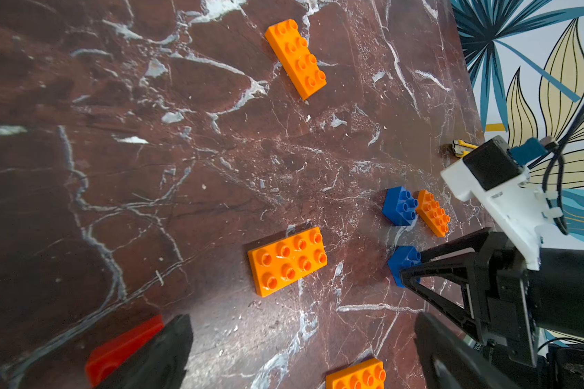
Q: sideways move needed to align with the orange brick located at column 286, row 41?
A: 14 mm left
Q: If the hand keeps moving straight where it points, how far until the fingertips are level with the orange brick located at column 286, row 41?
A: 184 mm
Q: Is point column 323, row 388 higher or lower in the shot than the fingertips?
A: lower
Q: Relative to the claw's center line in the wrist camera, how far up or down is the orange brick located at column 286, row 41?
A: 109 mm up
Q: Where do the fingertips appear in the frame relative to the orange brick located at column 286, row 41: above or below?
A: below
